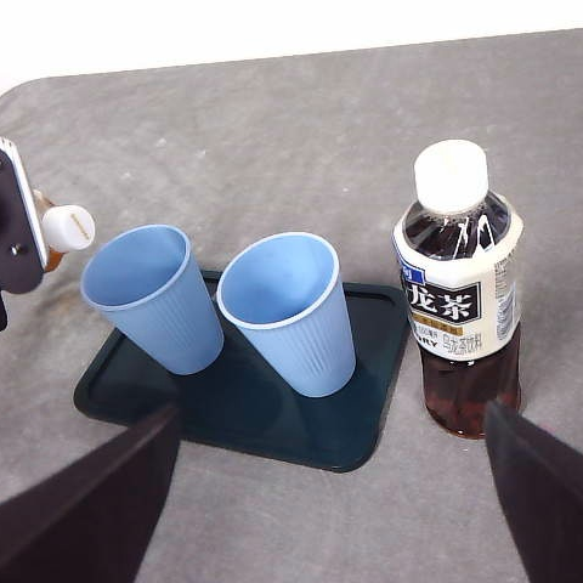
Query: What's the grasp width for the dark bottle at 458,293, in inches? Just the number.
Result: 2
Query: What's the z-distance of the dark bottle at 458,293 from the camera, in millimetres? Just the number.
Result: 253
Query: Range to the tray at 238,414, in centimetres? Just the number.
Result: 41
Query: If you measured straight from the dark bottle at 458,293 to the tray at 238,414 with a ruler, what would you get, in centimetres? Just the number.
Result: 23
